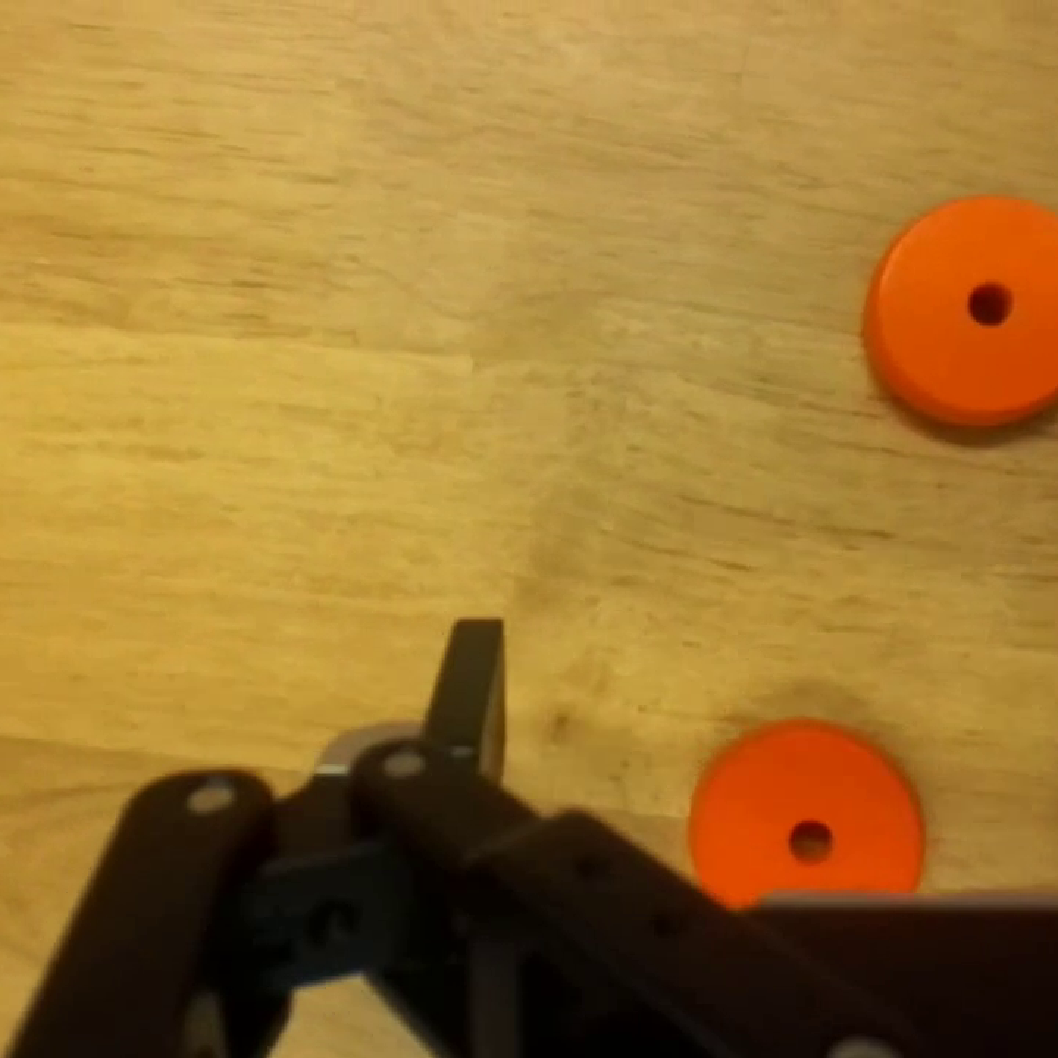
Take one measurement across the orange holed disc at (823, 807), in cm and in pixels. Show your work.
True size ≈ 3.5 cm
Edge pixels: (690, 819), (915, 800)
Size in the image = √((915 − 690)² + (819 − 800)²) = 226 px
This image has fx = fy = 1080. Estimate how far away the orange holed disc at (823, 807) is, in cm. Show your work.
Distance from the camera = focal length × true size / size in the image = 1080 × 3.5 / 226 = 16.7 cm
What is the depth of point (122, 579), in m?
0.20
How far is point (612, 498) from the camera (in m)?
0.19
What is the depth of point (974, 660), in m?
0.18
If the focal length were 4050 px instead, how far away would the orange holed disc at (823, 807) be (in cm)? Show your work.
Distance from the camera = focal length × true size / size in the image = 4050 × 3.5 / 226 = 62.7 cm
